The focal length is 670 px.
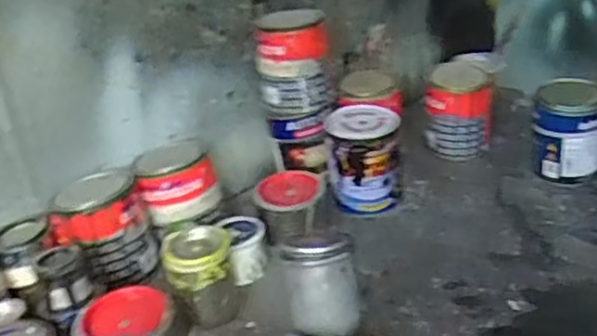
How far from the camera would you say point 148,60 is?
3.212 ft

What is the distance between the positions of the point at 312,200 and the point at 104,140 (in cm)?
30.1

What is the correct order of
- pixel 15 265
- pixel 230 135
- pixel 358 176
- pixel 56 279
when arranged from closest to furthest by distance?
pixel 56 279
pixel 15 265
pixel 358 176
pixel 230 135

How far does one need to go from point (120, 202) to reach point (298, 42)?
32.8 centimetres

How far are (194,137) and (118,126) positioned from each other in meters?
0.117

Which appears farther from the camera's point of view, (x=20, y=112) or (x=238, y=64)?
(x=238, y=64)

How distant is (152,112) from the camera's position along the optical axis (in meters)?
1.008

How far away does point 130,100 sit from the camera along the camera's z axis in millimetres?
980

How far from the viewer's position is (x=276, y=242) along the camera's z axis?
37.66 inches

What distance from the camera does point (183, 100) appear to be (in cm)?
103.0

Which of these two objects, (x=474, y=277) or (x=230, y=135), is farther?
(x=230, y=135)

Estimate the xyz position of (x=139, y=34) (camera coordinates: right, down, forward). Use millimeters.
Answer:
(-216, -183, 955)

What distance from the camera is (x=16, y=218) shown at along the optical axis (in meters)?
0.919

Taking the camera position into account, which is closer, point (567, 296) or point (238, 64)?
point (567, 296)

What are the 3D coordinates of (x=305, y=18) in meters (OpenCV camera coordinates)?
(0.011, -0.233, 1.050)

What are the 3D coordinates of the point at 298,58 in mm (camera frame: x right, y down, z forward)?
(0, -162, 998)

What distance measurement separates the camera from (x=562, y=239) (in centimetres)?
89.8

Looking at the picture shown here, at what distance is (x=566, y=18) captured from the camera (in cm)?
238.3

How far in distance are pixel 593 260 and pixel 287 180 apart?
1.432 feet

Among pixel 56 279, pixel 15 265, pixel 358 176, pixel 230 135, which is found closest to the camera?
pixel 56 279

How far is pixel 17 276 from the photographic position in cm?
87.5

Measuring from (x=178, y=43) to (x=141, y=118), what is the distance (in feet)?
0.394

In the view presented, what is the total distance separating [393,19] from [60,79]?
607 millimetres
